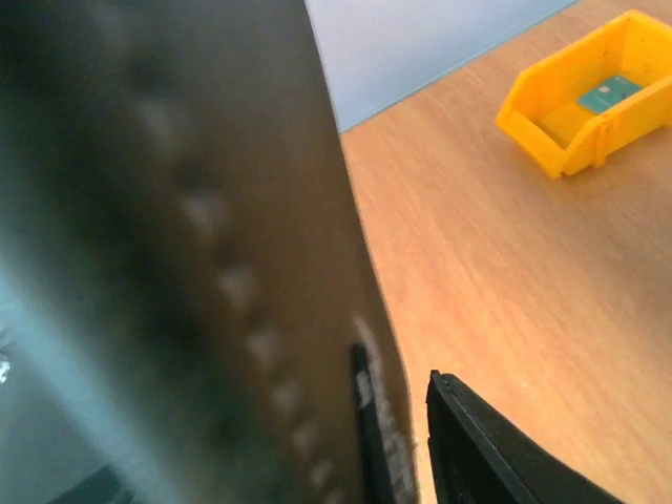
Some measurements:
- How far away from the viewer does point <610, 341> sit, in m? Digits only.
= 0.371
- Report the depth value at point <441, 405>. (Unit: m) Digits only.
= 0.080
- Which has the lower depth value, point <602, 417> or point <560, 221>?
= point <602, 417>
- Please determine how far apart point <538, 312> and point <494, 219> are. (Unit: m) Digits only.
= 0.122
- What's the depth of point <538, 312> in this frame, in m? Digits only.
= 0.409
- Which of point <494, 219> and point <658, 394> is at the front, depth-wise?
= point <658, 394>
